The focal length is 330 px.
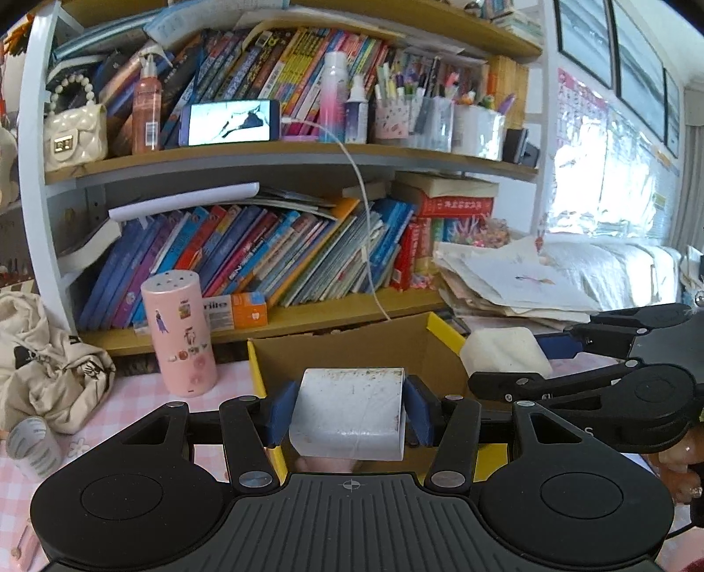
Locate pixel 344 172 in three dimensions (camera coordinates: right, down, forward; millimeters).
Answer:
(-19, -274, 649)

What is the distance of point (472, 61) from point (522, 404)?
2.258ft

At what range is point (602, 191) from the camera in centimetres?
120.6

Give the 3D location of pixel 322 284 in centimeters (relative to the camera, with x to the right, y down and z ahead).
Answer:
(-5.8, -3.6, 60.7)

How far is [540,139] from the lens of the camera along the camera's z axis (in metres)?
0.575

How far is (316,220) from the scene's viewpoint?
567mm

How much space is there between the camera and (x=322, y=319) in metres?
0.564

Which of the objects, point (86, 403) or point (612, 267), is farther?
point (612, 267)

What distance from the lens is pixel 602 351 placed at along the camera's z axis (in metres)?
0.166

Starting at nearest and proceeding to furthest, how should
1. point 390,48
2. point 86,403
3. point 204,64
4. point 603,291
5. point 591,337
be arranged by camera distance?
point 591,337
point 86,403
point 204,64
point 390,48
point 603,291

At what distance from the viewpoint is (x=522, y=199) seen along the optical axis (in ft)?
2.202

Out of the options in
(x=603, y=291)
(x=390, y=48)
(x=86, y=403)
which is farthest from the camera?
(x=603, y=291)

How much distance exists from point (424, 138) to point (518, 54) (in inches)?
15.17

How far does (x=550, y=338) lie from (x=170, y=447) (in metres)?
0.226

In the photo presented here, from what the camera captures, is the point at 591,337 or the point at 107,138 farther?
the point at 107,138

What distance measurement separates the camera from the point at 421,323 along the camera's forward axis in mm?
428

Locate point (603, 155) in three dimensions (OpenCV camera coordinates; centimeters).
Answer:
(118.8, -70.9, 111.0)

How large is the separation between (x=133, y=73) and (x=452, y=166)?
0.619 meters

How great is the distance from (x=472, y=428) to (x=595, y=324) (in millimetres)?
165

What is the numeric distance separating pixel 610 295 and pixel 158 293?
55.92 inches

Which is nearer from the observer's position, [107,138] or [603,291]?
[107,138]

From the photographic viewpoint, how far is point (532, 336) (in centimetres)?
20.6

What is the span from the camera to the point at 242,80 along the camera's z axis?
410 millimetres
